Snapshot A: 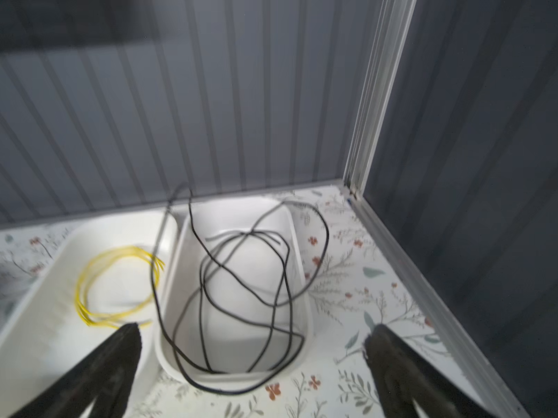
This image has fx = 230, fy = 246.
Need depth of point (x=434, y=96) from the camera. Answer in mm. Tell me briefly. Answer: Measured from the camera, point (x=434, y=96) is 352 mm away.
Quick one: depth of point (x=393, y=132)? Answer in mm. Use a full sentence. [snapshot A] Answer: Seen from the camera, point (x=393, y=132) lies at a depth of 444 mm.
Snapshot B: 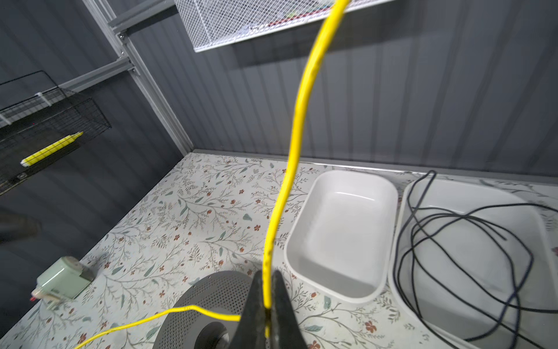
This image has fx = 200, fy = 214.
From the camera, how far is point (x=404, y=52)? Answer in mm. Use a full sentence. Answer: In this image, the depth of point (x=404, y=52) is roughly 368 mm.
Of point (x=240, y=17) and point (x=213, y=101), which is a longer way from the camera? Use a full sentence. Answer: Of point (x=240, y=17) and point (x=213, y=101), the more distant from the viewpoint is point (x=213, y=101).
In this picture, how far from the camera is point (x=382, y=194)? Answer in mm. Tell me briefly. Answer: Point (x=382, y=194) lies at roughly 411 mm from the camera.
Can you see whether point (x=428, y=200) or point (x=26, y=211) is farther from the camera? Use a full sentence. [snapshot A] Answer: Checking point (x=428, y=200) against point (x=26, y=211), the farther from the camera turns out to be point (x=26, y=211).
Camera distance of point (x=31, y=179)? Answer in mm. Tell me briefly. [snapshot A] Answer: Point (x=31, y=179) is at a depth of 411 mm.
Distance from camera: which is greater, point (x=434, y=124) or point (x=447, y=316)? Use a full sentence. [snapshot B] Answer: Seen from the camera, of point (x=434, y=124) and point (x=447, y=316) the further one is point (x=434, y=124).
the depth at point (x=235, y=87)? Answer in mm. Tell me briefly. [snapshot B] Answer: The camera's distance to point (x=235, y=87) comes out to 600 mm.
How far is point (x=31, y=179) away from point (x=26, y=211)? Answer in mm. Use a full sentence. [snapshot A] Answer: Measured point to point, point (x=31, y=179) and point (x=26, y=211) are 91 mm apart.
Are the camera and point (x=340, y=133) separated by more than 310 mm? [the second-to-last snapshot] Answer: yes
